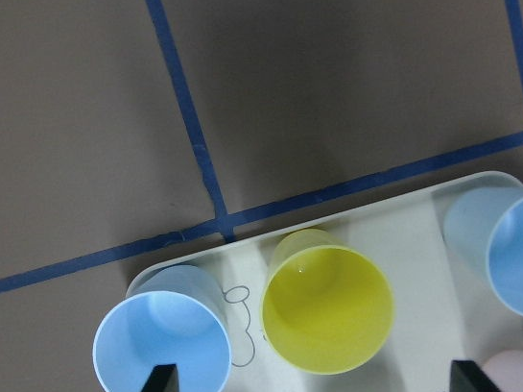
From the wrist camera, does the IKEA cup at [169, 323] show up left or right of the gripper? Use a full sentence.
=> To grasp the IKEA cup at [169, 323], the jaws have to slide left.
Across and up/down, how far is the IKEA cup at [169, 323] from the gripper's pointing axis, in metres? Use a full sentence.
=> To line the gripper up with the IKEA cup at [169, 323] in its own frame, it should move 0.077 meters to the left and 0.021 meters down.
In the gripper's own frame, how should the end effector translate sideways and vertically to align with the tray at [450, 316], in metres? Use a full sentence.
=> In gripper coordinates, pointing the fingers straight at the tray at [450, 316] calls for a shift of 0.100 meters to the right and 0.024 meters down.
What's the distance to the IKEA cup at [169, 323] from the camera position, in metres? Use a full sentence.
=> The IKEA cup at [169, 323] sits 0.267 meters from the camera.
